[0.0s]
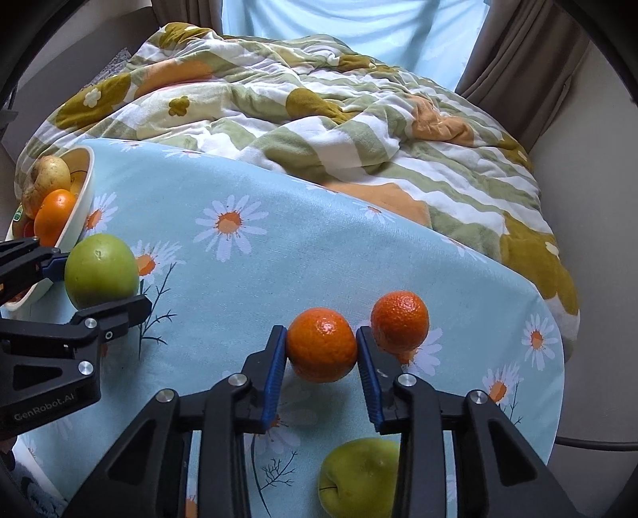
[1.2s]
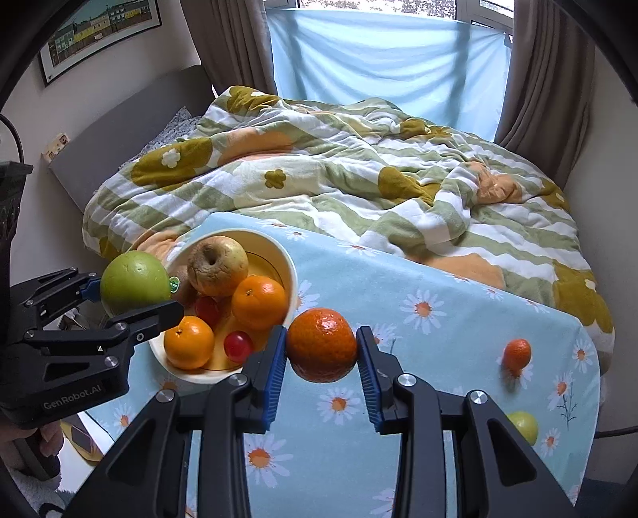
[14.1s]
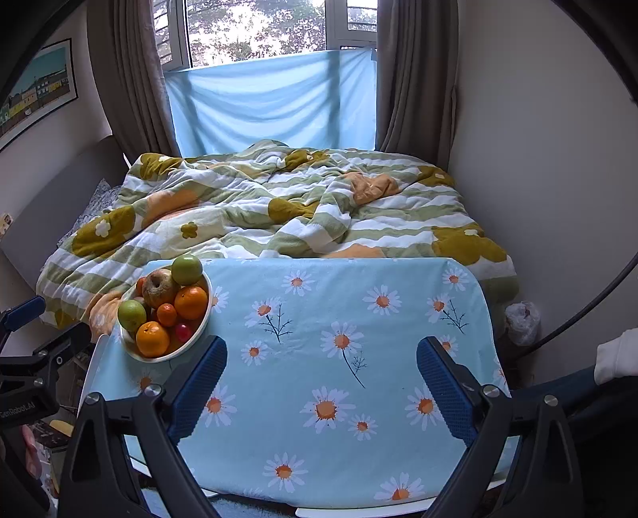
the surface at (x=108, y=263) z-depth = 0.663 metres.
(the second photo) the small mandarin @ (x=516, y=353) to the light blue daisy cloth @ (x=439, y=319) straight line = 0.105 metres.
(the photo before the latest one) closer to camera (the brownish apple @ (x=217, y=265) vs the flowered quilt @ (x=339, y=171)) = The brownish apple.
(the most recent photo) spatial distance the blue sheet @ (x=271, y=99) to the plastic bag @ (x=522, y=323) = 1.658 metres.
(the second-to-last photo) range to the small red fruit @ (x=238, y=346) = 0.227 metres.
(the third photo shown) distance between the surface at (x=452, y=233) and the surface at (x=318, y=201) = 0.493 metres.
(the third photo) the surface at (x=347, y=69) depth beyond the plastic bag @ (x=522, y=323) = 0.454 metres.
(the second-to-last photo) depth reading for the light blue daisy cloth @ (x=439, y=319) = 0.254 metres.
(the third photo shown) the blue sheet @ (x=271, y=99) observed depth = 1.186 metres.
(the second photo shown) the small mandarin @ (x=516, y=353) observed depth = 0.191 metres.
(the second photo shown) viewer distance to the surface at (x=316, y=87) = 1.152 metres.
